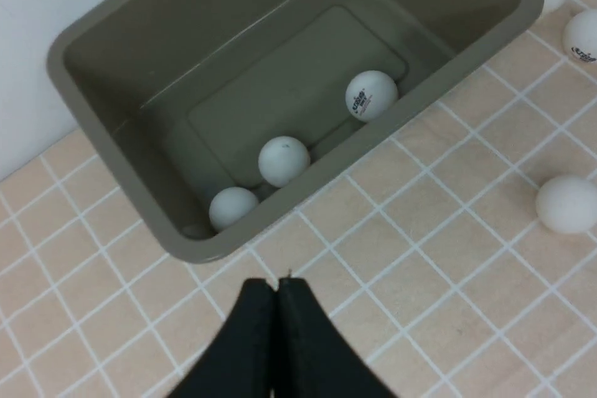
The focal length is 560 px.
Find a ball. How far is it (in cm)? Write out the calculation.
Position in the image: (569, 202)
Endpoints: (569, 175), (569, 233)
Size in the image = 233 − 175 = 58 px
Physical size ≈ 3.8 cm
Distance = focal length × physical size / size in the image = 560 × 3.8 / 58 = 36.7 cm
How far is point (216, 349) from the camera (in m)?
0.087
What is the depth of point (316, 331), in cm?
9.2
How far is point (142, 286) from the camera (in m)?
0.437
